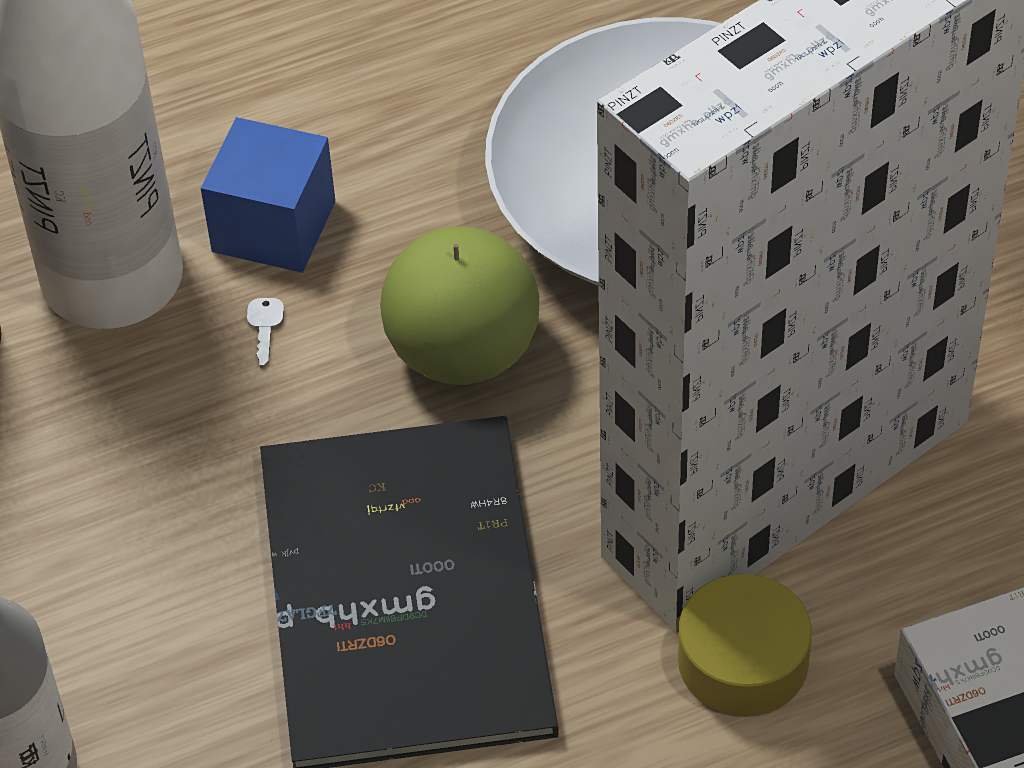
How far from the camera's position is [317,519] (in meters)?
1.425

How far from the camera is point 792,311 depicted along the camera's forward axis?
1.258m

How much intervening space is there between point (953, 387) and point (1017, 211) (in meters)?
0.163

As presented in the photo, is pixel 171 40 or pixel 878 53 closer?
pixel 878 53

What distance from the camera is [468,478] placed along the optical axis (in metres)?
1.438

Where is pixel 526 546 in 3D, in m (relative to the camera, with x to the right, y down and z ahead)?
(0.007, 0.079, 1.413)

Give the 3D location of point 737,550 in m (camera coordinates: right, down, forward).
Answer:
(0.107, 0.079, 1.379)

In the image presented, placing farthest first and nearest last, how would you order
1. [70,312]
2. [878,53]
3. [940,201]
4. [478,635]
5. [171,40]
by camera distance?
[171,40], [70,312], [478,635], [940,201], [878,53]

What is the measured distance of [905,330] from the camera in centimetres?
134.5

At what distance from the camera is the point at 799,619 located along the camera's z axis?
1.361 metres

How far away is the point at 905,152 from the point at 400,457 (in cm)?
33.7

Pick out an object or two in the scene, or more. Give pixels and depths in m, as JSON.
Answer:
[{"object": "cylinder", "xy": [744, 644], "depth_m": 1.354}, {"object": "cube", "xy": [268, 194], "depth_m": 1.499}]

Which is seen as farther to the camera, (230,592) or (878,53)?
(230,592)

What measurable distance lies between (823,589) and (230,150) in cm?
38.9

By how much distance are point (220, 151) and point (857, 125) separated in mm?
441

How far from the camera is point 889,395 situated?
1379 mm

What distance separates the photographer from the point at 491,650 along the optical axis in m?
1.377

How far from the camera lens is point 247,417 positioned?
1478 mm
